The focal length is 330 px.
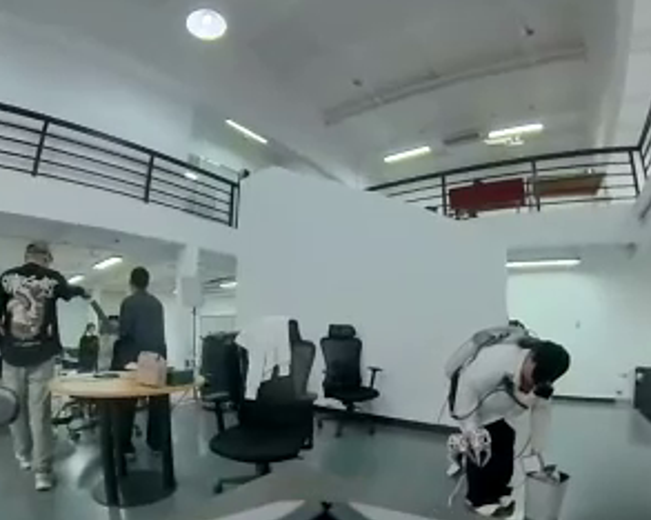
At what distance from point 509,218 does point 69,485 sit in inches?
220.90

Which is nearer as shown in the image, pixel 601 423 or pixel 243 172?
pixel 601 423

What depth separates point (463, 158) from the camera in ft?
26.049

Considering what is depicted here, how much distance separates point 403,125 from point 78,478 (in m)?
8.257

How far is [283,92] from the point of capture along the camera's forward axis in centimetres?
680.0

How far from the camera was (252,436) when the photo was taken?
5.640ft

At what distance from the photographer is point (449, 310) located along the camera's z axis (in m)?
3.330

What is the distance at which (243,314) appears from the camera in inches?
191.92

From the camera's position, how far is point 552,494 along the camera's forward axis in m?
1.309

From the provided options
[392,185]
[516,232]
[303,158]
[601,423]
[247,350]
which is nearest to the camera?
[247,350]

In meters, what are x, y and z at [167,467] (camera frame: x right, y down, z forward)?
(-1.061, 1.311, 1.803)

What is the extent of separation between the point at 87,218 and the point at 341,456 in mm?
3870

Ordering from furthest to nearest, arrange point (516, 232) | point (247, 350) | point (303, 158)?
point (303, 158) > point (516, 232) > point (247, 350)

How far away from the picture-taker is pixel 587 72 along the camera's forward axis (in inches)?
198.68

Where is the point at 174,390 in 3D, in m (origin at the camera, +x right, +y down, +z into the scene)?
(-0.832, 0.676, 1.640)

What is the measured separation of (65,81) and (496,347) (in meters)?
5.689

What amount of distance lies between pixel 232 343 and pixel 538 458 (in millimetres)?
3549

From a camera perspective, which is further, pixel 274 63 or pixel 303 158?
pixel 303 158

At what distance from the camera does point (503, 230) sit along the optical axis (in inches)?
178.01

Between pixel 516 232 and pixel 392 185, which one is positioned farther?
pixel 392 185

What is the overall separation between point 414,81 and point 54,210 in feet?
20.735

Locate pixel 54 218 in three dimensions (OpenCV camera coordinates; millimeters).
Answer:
(-3058, -611, 3331)

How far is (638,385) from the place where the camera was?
3.639m
